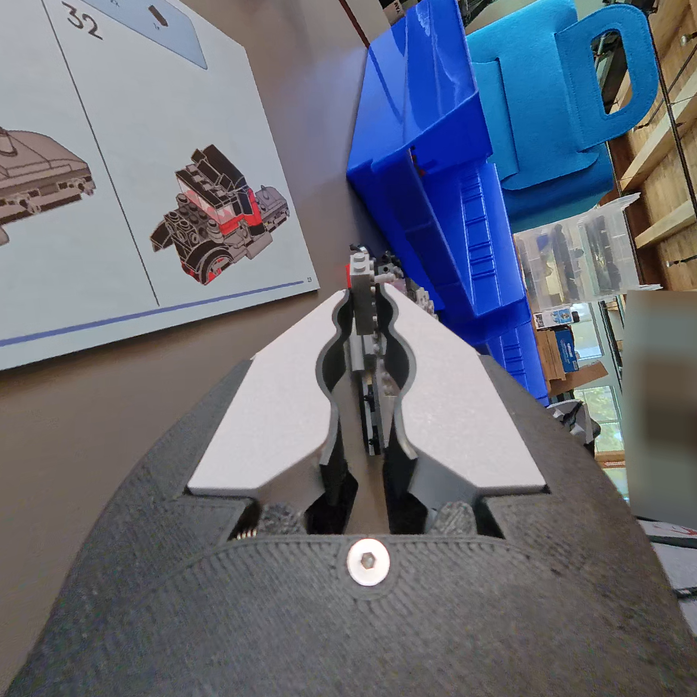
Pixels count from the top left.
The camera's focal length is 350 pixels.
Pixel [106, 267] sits 97 millimetres from the camera.
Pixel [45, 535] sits 79 millimetres from the camera.
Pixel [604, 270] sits 1496 millimetres from the camera.
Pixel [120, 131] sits 106 millimetres from the camera.
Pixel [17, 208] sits 82 millimetres from the camera.
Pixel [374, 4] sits 460 millimetres from the camera.
